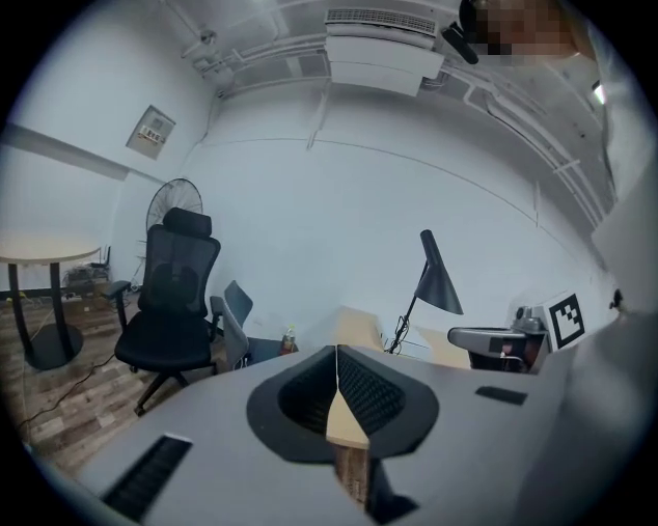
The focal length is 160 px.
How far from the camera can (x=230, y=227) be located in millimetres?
1408

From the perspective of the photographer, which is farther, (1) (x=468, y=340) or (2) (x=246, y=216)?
(2) (x=246, y=216)

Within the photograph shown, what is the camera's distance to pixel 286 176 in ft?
4.337

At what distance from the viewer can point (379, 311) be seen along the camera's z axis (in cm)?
117.2

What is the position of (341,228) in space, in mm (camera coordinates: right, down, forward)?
(103, -275, 1232)

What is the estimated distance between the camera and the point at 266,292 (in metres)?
1.331

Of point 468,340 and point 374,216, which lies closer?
point 468,340

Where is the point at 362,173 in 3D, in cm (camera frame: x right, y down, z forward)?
(28.4, -76.3, 121.2)

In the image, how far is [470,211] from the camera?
1044mm

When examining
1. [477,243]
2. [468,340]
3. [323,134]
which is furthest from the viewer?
[323,134]

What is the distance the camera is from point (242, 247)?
137.9 cm

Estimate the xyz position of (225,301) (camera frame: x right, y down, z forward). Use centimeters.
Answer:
(-43.9, 16.2, 58.7)

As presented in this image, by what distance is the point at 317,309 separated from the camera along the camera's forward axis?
1254mm

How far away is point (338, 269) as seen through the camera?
123.0 centimetres

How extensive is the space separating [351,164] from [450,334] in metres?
1.426

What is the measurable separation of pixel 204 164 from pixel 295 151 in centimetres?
131.1

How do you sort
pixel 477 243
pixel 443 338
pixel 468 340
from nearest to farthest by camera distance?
1. pixel 468 340
2. pixel 443 338
3. pixel 477 243

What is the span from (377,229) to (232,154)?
5.997 feet

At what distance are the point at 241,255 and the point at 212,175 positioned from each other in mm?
1135

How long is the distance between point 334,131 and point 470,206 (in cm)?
144.4

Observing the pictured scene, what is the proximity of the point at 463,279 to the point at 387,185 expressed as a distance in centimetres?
102.0

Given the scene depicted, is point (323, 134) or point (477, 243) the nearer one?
point (477, 243)

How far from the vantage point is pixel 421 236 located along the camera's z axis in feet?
1.655
